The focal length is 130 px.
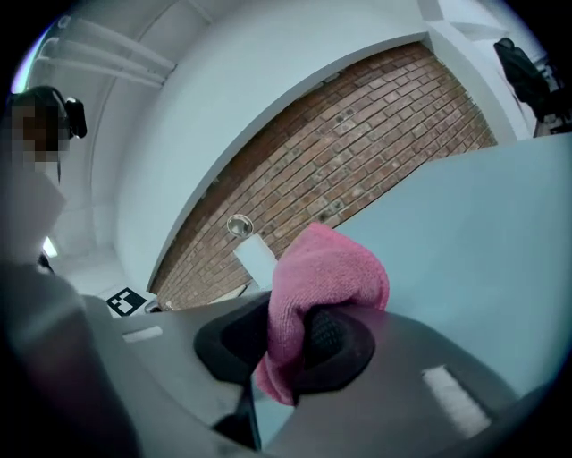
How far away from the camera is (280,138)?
2.139ft

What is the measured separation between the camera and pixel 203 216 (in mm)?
893

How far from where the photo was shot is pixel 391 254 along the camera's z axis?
229mm

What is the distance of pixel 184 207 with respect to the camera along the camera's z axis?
0.774m

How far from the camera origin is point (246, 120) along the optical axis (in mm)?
545

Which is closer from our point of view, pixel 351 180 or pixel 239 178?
pixel 351 180

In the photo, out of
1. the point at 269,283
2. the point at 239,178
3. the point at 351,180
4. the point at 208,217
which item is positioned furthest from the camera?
the point at 208,217

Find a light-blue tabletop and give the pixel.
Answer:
(483,215)

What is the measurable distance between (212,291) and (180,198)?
0.834 m

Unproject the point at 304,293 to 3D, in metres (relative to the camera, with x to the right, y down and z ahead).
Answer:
(0.010, 0.043, 0.079)

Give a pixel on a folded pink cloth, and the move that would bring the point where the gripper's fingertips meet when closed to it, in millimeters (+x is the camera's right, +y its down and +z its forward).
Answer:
[329,269], offset (33, -24, -23)

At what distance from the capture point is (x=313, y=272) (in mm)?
85

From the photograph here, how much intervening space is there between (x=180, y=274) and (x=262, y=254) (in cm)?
125.2

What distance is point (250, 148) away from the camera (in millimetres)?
703

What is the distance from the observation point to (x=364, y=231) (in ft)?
1.350

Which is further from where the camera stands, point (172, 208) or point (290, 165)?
point (172, 208)

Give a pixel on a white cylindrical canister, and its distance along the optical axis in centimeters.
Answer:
(256,257), 54.8 centimeters

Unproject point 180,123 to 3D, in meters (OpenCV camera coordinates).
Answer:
(-0.745, -0.700, 0.647)

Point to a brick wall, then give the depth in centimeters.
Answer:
[375, 153], 55.0 centimeters

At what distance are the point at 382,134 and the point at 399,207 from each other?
0.438 meters

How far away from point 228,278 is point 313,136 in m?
1.105
